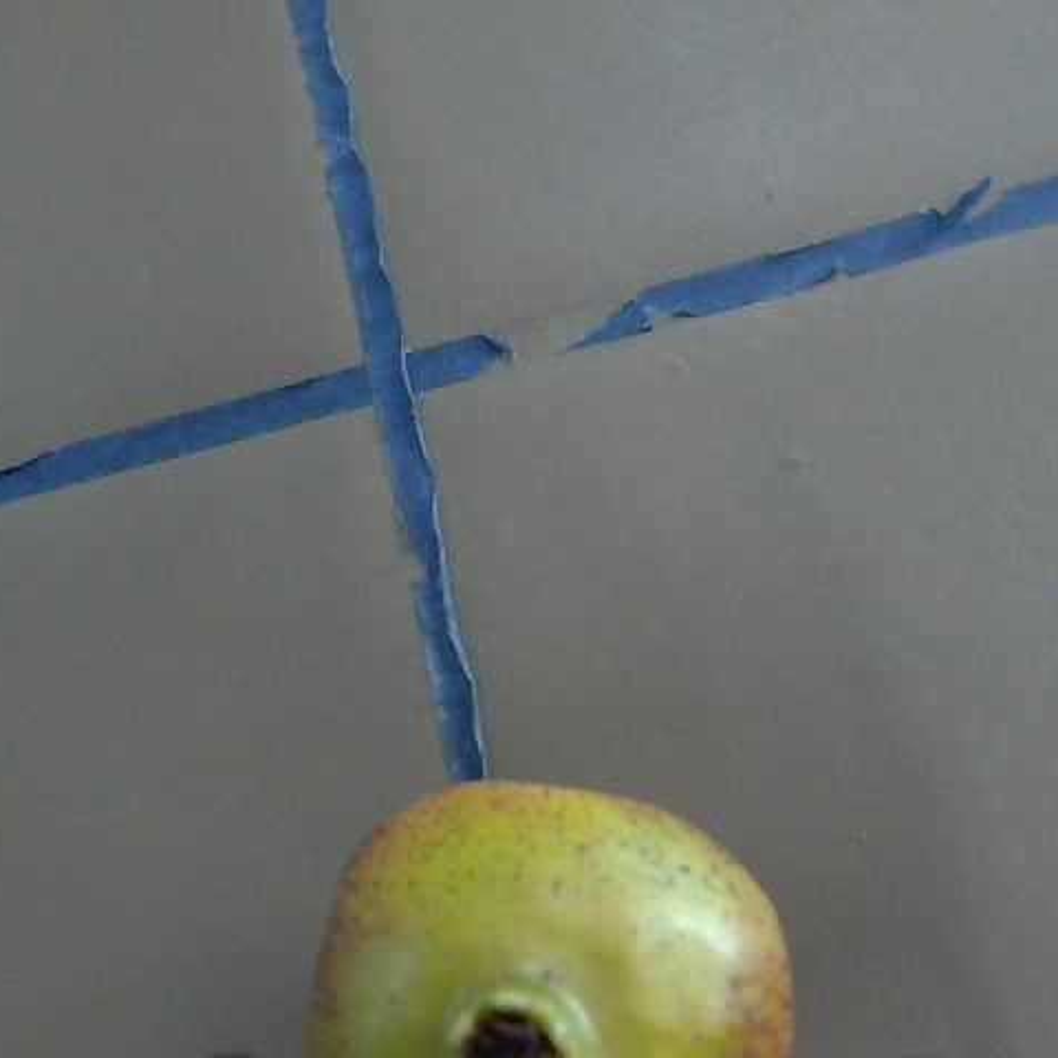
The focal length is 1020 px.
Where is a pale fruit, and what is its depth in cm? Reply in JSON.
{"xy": [519, 920], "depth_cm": 13.6}
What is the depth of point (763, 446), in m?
0.219
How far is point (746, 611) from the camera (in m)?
0.213
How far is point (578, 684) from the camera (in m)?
0.214
